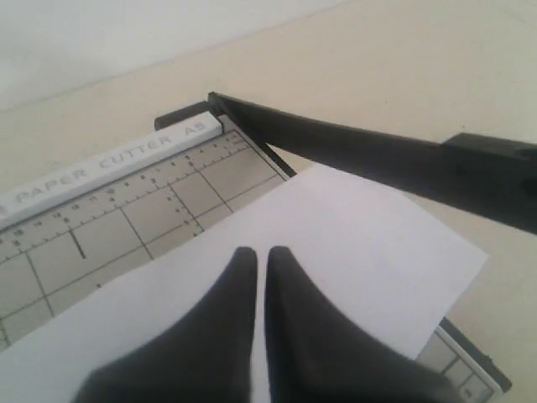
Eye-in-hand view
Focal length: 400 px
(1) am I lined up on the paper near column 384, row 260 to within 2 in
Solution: no
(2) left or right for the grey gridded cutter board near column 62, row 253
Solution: left
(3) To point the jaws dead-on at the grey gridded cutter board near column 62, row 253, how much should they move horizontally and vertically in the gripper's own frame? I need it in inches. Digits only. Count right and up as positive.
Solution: (-4.0, -1.5)
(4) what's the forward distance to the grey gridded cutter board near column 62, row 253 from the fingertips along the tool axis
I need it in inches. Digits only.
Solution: 3.2
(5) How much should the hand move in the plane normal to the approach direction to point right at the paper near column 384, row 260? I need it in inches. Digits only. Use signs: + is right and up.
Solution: (2.6, -1.7)
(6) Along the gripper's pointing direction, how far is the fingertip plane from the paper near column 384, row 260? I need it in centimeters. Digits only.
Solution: 7.9
